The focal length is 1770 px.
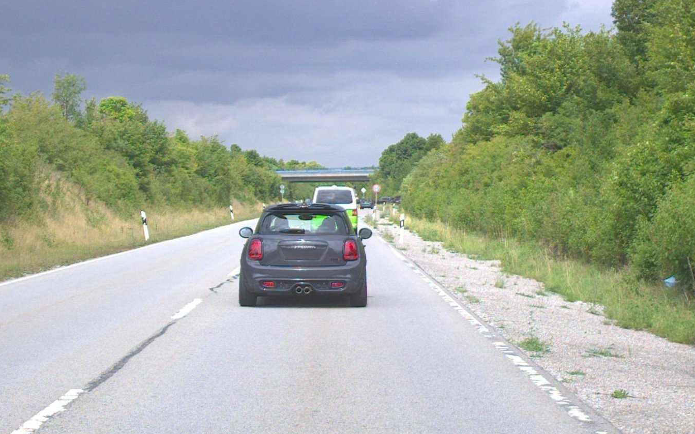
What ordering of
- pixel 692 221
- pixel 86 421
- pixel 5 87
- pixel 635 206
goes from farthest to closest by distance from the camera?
pixel 5 87, pixel 635 206, pixel 692 221, pixel 86 421

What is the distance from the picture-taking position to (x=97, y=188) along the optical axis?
76.6 metres

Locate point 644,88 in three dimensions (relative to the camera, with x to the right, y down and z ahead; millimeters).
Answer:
(8624, -3697, 51403)

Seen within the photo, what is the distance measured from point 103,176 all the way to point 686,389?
63.6 meters

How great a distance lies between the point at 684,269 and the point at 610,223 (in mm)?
6797

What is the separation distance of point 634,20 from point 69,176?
28.5 meters

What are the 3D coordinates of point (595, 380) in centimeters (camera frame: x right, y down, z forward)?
(206, 135, 1468)

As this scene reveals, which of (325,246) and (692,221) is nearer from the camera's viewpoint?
(325,246)

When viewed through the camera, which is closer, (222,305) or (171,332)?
(171,332)

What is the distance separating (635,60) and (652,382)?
123 ft

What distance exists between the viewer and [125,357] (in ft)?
53.5

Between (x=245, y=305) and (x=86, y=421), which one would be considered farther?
(x=245, y=305)

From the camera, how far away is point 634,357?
18.0 meters

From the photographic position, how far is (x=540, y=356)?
16.8 m

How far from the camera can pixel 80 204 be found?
69757 millimetres

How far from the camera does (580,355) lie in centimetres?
1769

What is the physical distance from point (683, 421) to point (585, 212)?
2890 centimetres

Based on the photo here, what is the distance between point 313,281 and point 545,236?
2890cm

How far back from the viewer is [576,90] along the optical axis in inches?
2343

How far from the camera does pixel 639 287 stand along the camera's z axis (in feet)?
99.3

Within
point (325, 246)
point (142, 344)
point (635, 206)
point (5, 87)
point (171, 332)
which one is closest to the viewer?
point (142, 344)

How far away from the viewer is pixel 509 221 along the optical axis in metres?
58.9

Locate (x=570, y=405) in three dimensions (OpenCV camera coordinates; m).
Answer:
(1.61, 1.36, 12.77)
